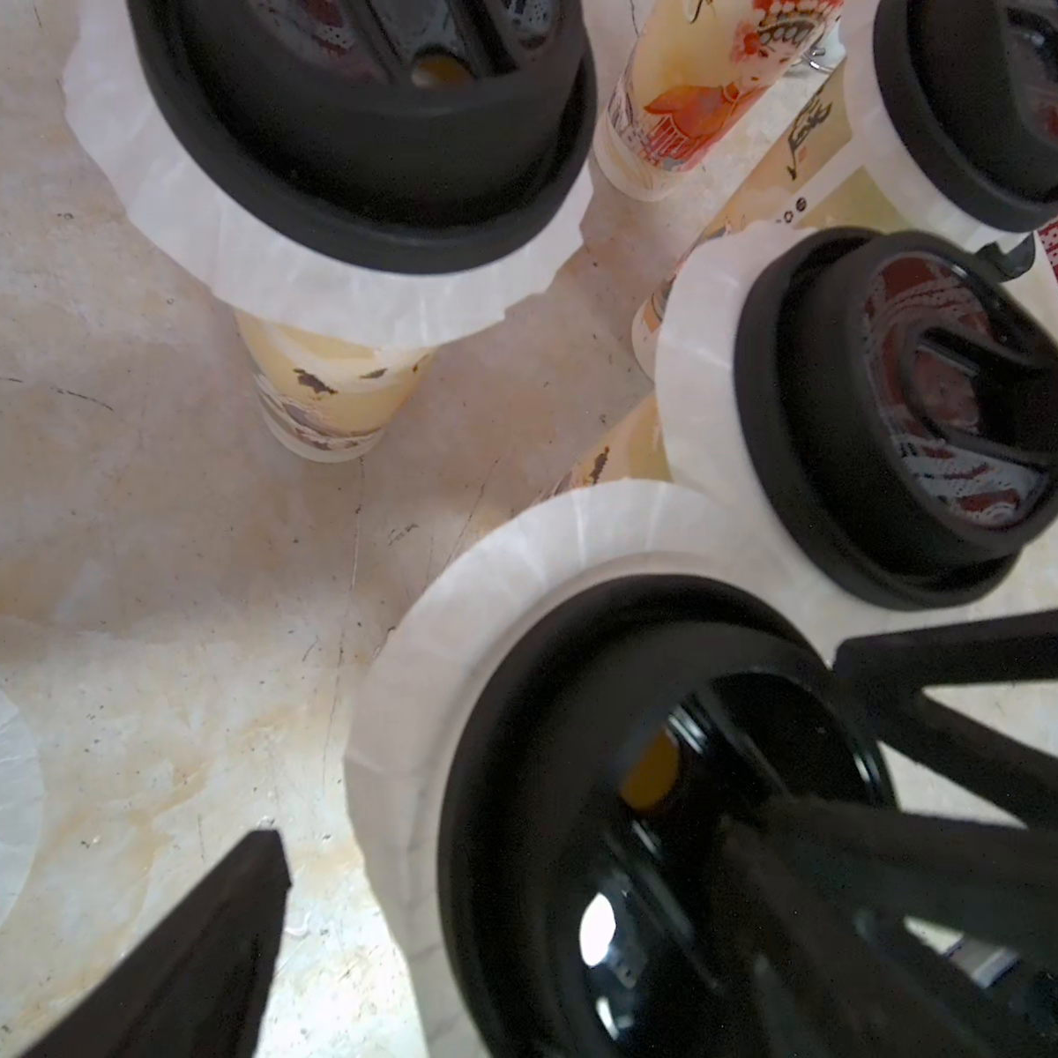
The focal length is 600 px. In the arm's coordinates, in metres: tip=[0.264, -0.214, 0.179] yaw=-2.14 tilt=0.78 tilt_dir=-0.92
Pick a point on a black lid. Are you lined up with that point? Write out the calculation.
Black lid: at (555, 732)
Going straight down, the gripper lands at: (493, 858)
Offset right in the image ≈ 0.006 m
Offset up in the image ≈ 0.019 m
Image right, in the arm's axes = (cos(yaw), sin(yaw)) = (cos(-2.14), sin(-2.14)) = (-0.539, -0.842)
Image up, in the arm's axes = (-sin(yaw), cos(yaw)) = (0.842, -0.539)
Move = offset right * image right + offset up * image up = 0.006 * (-0.539, -0.842) + 0.019 * (0.842, -0.539) = (0.013, -0.015) m
Target = tip + move = (0.264, -0.214) + (0.013, -0.015) = (0.277, -0.229) m
Distance to move = sqrt(0.013^2 + (-0.015)^2) = 0.01985 m
Lined up (within 0.02 m)? 0.01985 < 0.02, so yes
